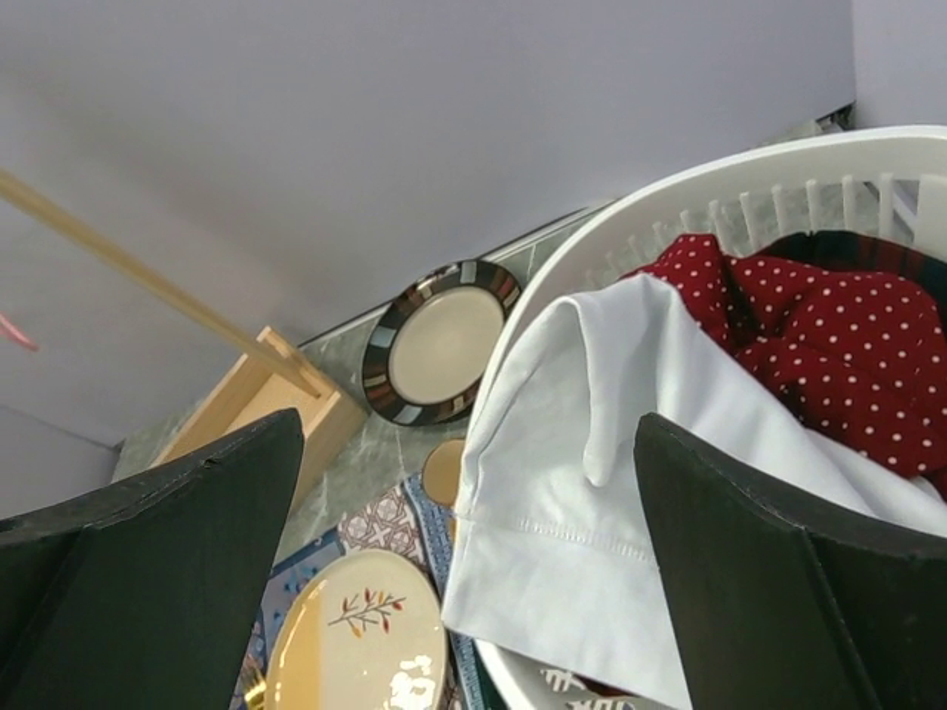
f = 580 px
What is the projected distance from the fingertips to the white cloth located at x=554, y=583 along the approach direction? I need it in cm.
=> 2.9 centimetres
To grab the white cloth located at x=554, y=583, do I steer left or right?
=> right
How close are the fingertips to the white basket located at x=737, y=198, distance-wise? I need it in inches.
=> 14.5 inches
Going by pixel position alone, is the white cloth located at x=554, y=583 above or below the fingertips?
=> below
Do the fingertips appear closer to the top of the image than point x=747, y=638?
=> yes
